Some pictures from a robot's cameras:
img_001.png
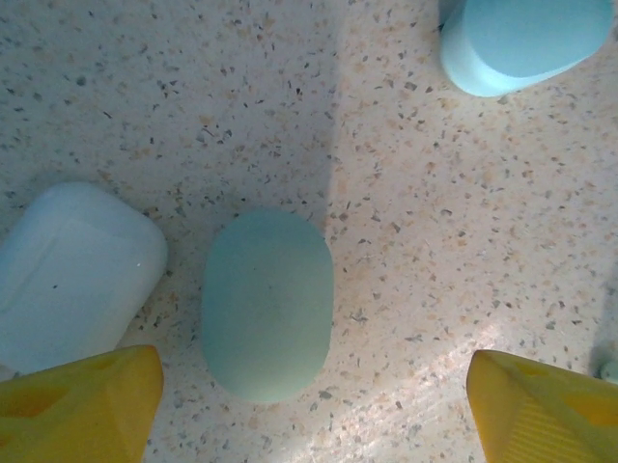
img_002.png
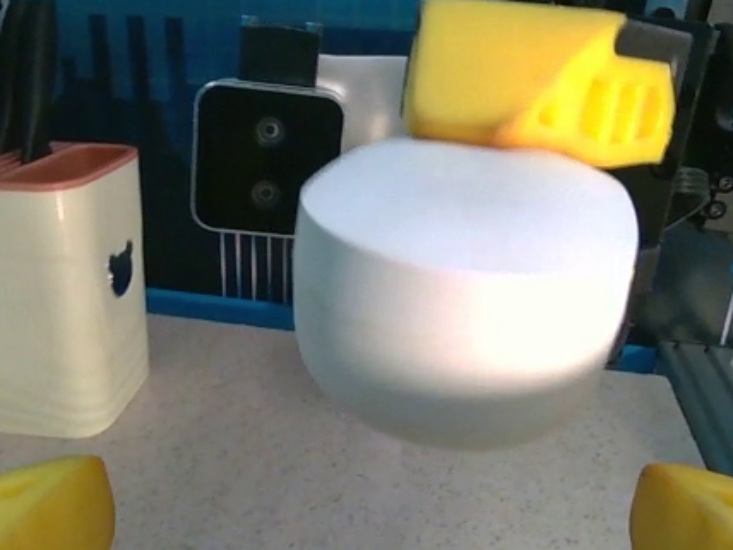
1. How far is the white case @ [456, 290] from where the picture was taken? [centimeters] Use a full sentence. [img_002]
The white case @ [456, 290] lies at roughly 6.7cm from the camera.
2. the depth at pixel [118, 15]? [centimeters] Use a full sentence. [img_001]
Pixel [118, 15] sits 13.4cm from the camera.
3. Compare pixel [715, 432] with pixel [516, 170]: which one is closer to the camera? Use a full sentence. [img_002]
Checking pixel [715, 432] against pixel [516, 170], the one with less depth is pixel [516, 170].
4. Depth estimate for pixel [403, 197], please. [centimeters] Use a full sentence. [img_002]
The photo places pixel [403, 197] at a depth of 7.9cm.
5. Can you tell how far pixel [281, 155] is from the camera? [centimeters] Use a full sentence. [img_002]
The distance from the camera to pixel [281, 155] is 18.4cm.
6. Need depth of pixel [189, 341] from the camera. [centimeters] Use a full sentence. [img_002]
Pixel [189, 341] appears at a camera distance of 65.7cm.
